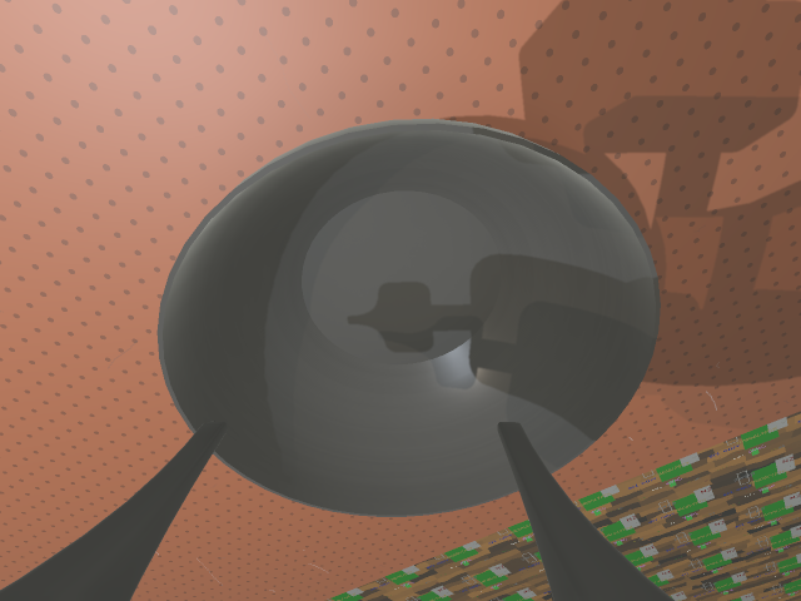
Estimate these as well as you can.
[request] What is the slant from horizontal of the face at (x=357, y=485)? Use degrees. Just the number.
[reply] 81
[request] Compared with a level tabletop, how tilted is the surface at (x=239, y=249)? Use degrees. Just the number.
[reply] 56
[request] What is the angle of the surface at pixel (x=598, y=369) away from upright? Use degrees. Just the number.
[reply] 13
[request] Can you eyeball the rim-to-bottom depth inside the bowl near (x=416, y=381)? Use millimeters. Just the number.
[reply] 62
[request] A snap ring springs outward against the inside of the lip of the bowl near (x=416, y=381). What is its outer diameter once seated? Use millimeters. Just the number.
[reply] 161
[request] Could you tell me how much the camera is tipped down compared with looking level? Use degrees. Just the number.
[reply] 57
